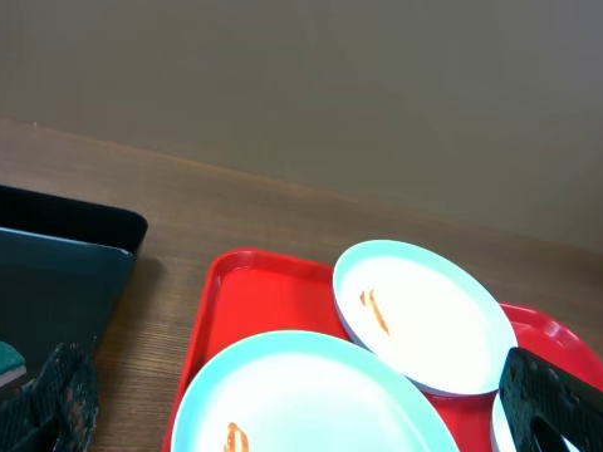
Measured only along the gripper's pointing direction, how far away from the fingertips is the red tray at (268, 294)?
A. 162 mm
B. 246 mm

B

How far off is the plate at (302, 388) from the hand's fingertips?
A. 111 mm
B. 441 mm
C. 878 mm
D. 221 mm

D

Should the TCP slide left or right to align with the red tray at (268, 294)?
A. right
B. left

B

Please estimate how far the black tray at (44, 246) lies ahead of the gripper tips along its pointing axis.
A. 438 mm
B. 239 mm

B

How far left or right of the fingertips is the black tray at (44, 246)?
A. left by 222 mm
B. right by 222 mm

A

